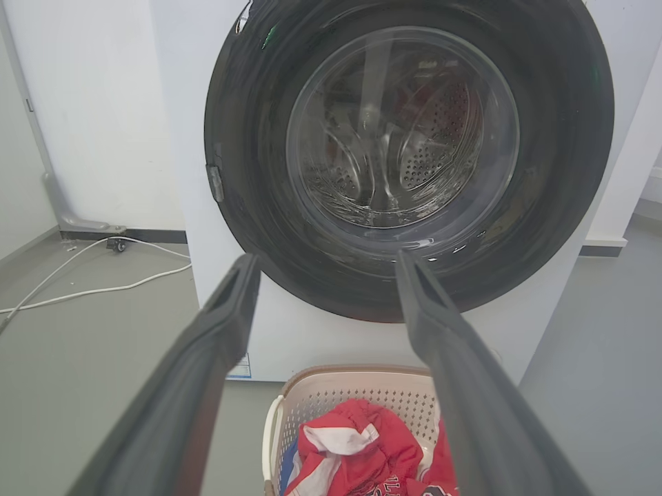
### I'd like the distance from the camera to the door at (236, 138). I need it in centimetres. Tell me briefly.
In camera coordinates, the door at (236, 138) has a depth of 41.3 centimetres.

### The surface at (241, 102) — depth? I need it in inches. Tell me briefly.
Along the camera's viewing axis, the surface at (241, 102) is 15.5 inches out.

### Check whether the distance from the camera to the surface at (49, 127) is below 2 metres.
Yes

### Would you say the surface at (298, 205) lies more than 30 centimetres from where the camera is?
Yes

